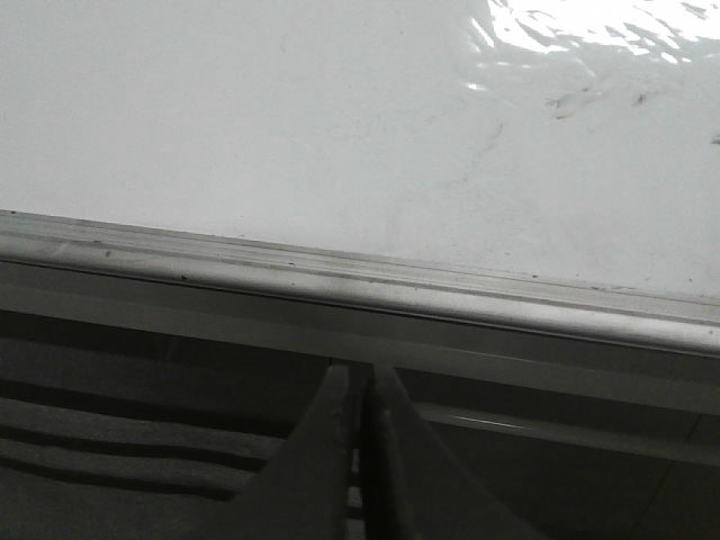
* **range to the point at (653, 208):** 219 mm
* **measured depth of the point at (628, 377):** 226 mm
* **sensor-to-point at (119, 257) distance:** 233 mm
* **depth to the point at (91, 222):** 242 mm
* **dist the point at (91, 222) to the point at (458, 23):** 178 mm
